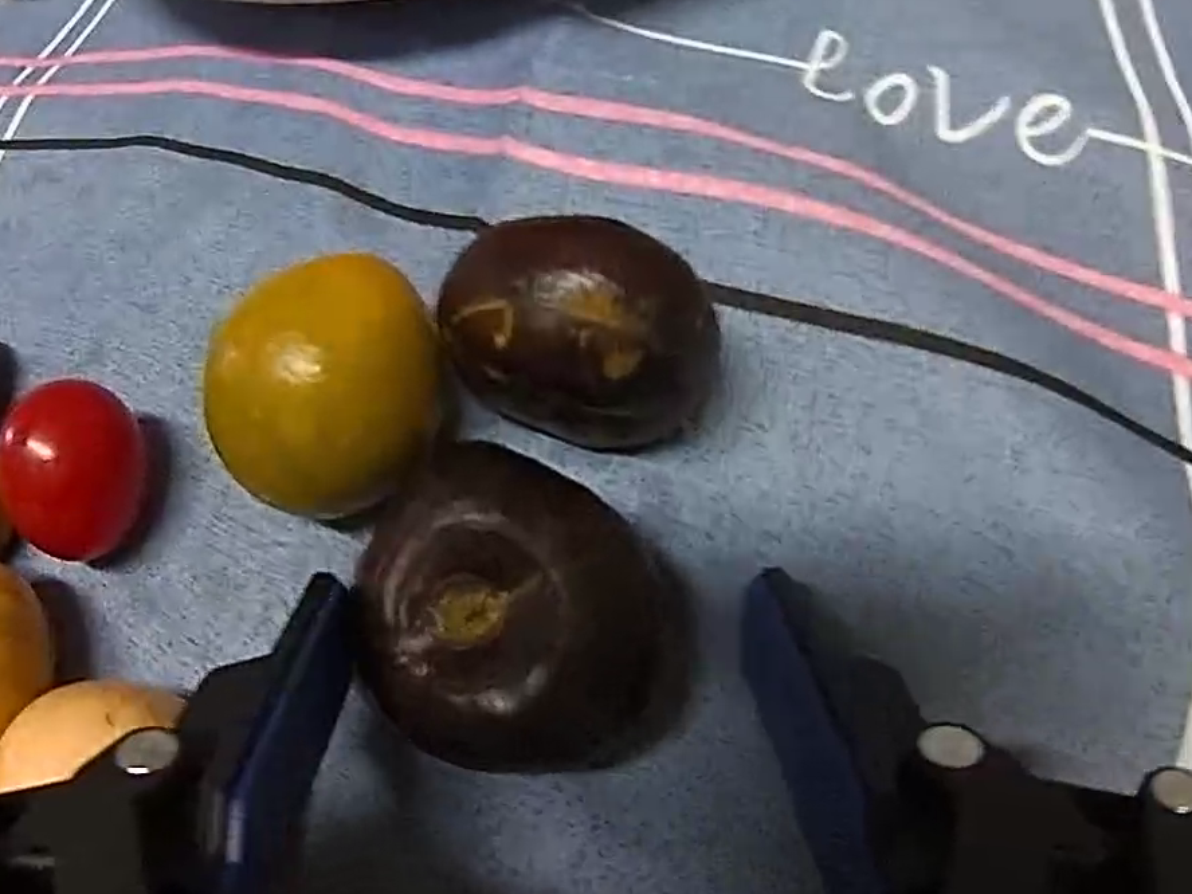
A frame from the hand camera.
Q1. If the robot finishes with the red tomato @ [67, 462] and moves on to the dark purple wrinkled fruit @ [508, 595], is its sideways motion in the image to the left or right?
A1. Right

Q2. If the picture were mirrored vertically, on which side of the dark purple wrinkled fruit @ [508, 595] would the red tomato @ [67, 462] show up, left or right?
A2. Left

